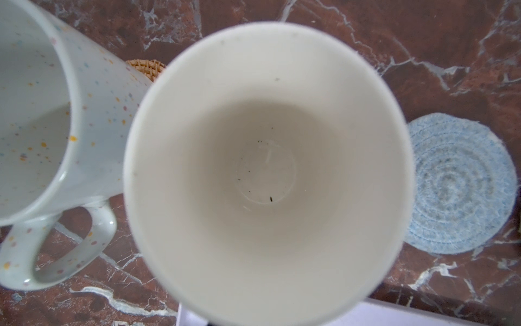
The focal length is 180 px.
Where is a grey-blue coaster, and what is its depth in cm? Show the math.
Location: (465, 170)
Endpoints: (460, 252), (463, 119)
Size in the image = √((463 − 460)² + (252 − 119)²) = 133 px
Physical size ≈ 10.2 cm
Depth = focal length × physical size ÷ size in the image = 180 × 10.2 ÷ 133 = 13.8 cm
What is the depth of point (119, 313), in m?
0.185
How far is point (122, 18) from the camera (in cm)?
16.9
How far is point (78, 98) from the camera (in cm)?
6.9
